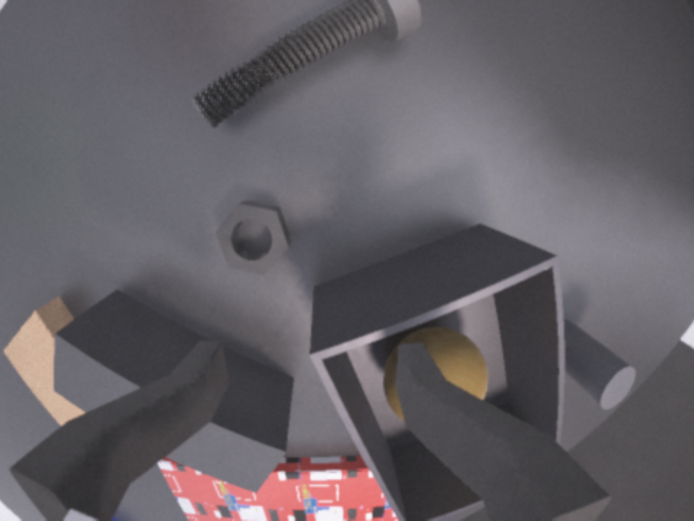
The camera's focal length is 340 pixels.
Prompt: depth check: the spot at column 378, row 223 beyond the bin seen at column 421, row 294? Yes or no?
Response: Yes.

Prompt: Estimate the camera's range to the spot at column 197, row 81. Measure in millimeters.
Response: Roughly 149 mm from the viewpoint.

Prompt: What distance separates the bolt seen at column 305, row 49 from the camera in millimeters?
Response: Somewhere near 128 mm.

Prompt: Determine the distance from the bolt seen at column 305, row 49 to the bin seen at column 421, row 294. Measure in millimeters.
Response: Estimated: 115 mm.

